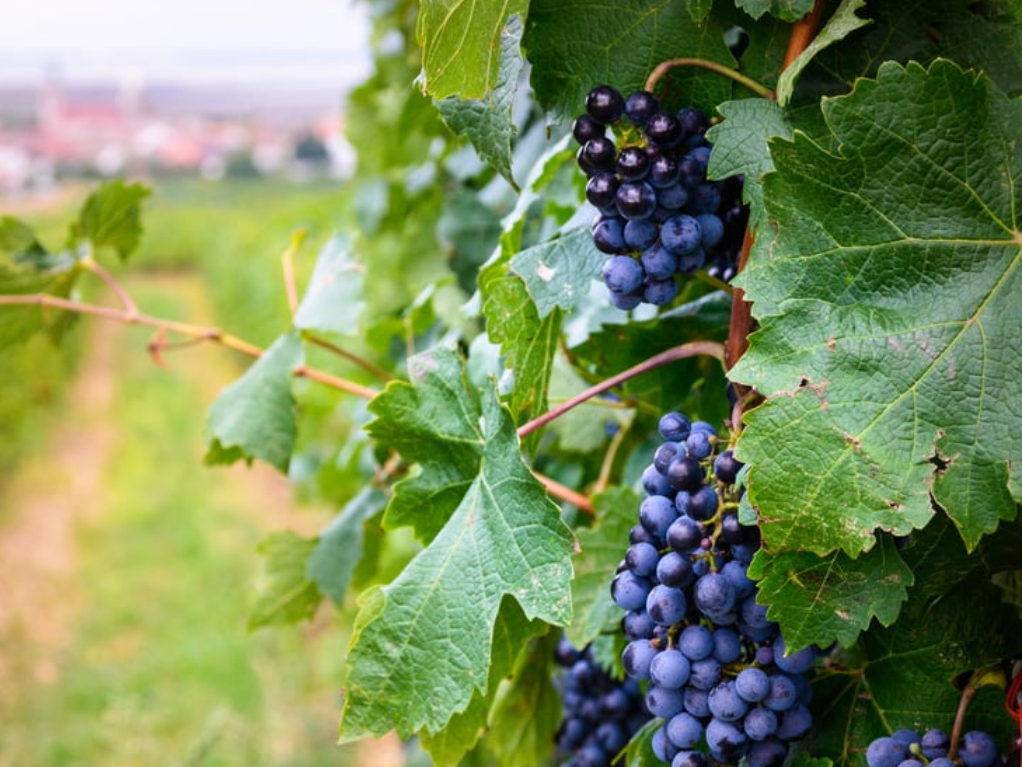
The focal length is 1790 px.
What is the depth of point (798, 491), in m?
0.692
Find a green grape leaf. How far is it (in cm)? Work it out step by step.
Location: (459, 593)
Edges: (349, 738), (532, 473)
Size in the image = √((532 − 349)² + (738 − 473)²) = 322 px
Physical size ≈ 13.4 cm
Depth = focal length × physical size / size in the image = 1790 × 13.4 / 322 = 74.5 cm
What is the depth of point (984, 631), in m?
0.755
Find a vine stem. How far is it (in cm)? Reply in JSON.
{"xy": [145, 323], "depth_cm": 101.0}
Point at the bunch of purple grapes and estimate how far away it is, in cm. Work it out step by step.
Location: (655, 197)
Edges: (606, 84), (679, 289)
Size in the image = √((679 − 606)² + (289 − 84)²) = 218 px
Physical size ≈ 9.1 cm
Depth = focal length × physical size / size in the image = 1790 × 9.1 / 218 = 74.7 cm
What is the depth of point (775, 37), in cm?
76.7
